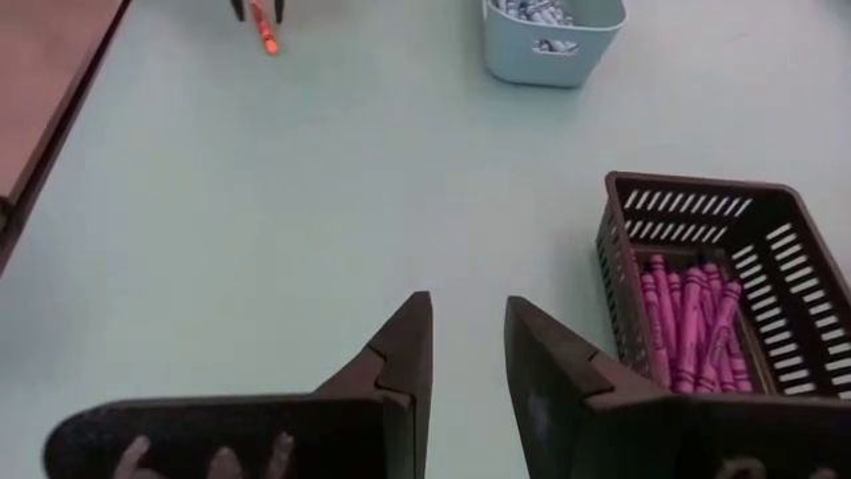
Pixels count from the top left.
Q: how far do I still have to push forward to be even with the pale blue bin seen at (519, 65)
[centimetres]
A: About 27.1 centimetres
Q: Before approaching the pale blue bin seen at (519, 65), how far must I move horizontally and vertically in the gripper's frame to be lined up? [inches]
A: Right: 2.3 inches and up: 2.6 inches
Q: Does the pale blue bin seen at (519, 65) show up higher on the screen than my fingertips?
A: Yes
